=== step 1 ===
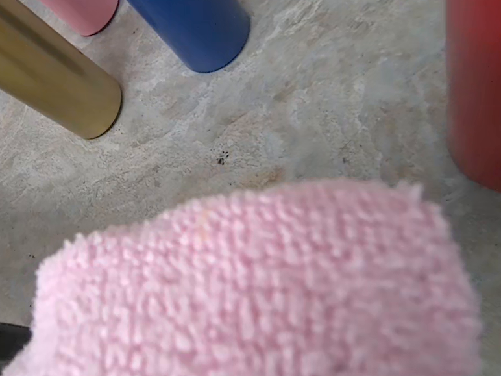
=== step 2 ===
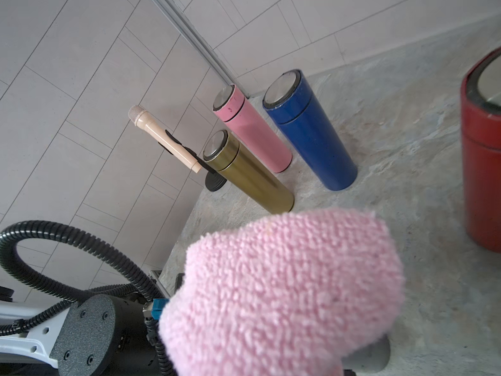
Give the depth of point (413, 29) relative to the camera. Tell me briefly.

Depth: 47.3 cm.

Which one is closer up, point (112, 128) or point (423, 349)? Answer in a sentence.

Point (423, 349) is closer to the camera.

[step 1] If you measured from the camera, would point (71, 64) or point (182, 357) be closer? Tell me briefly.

Going with point (182, 357).

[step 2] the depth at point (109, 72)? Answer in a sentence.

It's roughly 62.6 cm from the lens.

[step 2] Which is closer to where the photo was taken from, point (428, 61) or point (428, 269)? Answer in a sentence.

Point (428, 269) is closer.

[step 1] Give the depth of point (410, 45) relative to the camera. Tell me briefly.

Roughly 33.4 cm from the viewpoint.

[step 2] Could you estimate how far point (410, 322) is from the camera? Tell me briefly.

29.1 cm from the camera.

